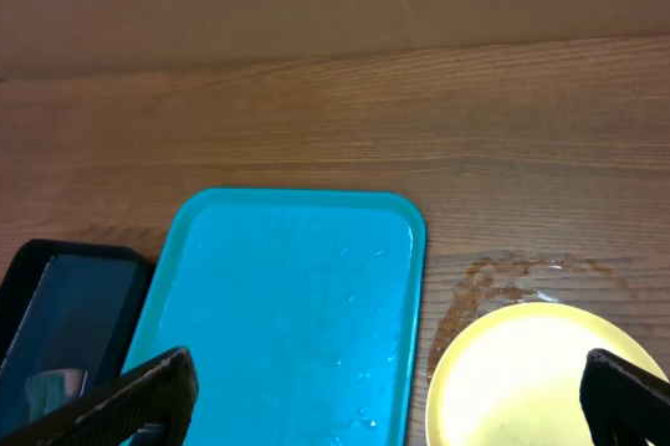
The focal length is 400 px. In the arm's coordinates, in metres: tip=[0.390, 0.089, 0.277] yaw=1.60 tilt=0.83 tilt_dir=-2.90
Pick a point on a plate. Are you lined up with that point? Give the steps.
Plate: at (538, 372)
Where the gripper would land, going straight down: (459, 379)
Error right in the image ≈ 0.065 m
Error up in the image ≈ 0.006 m
Image right, in the arm's axes = (cos(yaw), sin(yaw)) = (cos(1.60), sin(1.60)) = (-0.029, 1.000)
Image up, in the arm's axes = (-sin(yaw), cos(yaw)) = (-1.000, -0.029)
Move = error right * image right + error up * image up = 0.065 * (-0.029, 1.000) + 0.006 * (-1.000, -0.029) = (-0.008, 0.065) m
Target = tip + move = (0.390, 0.089) + (-0.008, 0.065) = (0.382, 0.154) m
Distance to move = sqrt((-0.008)^2 + 0.065^2) = 0.065 m
Lined up (within 0.02 m)? 0.065 >= 0.02, so no
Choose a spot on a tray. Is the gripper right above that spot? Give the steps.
Tray: at (279, 309)
Where the gripper would land, going straight down: (459, 379)
Error right in the image ≈ -0.181 m
Error up in the image ≈ 0.065 m
Image right, in the arm's axes = (cos(yaw), sin(yaw)) = (cos(1.60), sin(1.60)) = (-0.029, 1.000)
Image up, in the arm's axes = (-sin(yaw), cos(yaw)) = (-1.000, -0.029)
Move = error right * image right + error up * image up = -0.181 * (-0.029, 1.000) + 0.065 * (-1.000, -0.029) = (-0.060, -0.183) m
Target = tip + move = (0.390, 0.089) + (-0.060, -0.183) = (0.330, -0.094) m
Distance to move = sqrt((-0.060)^2 + (-0.183)^2) = 0.193 m
Lined up (within 0.02 m)? 0.193 >= 0.02, so no
